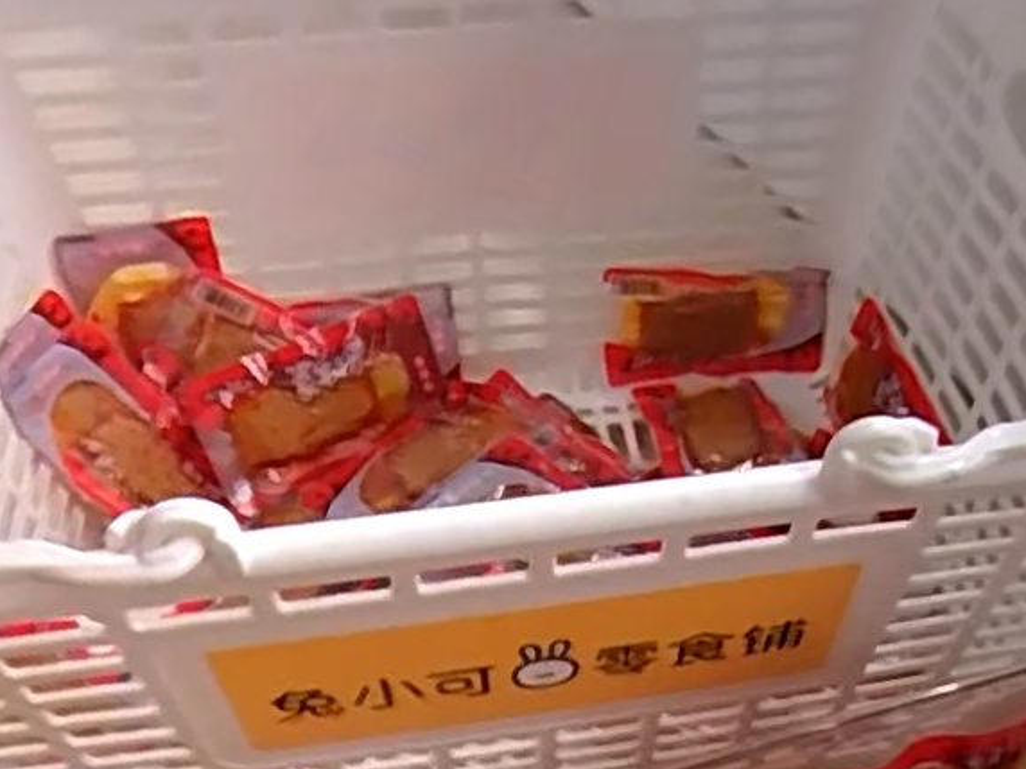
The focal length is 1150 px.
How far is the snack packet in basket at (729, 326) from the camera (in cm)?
57.5
